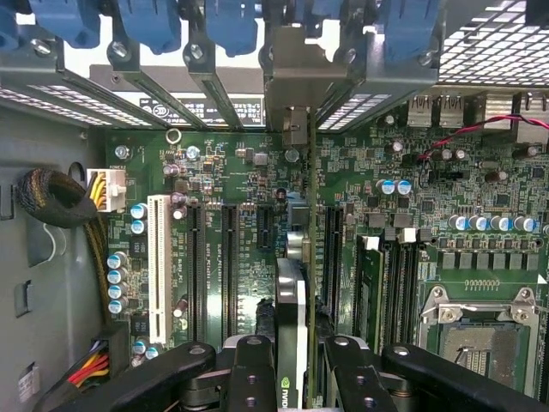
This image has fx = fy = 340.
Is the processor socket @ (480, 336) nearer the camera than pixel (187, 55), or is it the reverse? pixel (187, 55)
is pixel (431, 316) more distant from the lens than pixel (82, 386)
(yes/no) yes
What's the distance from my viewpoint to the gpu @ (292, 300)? around 5.0 inches
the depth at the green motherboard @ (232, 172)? around 7.9 inches
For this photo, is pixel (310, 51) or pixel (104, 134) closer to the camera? pixel (310, 51)
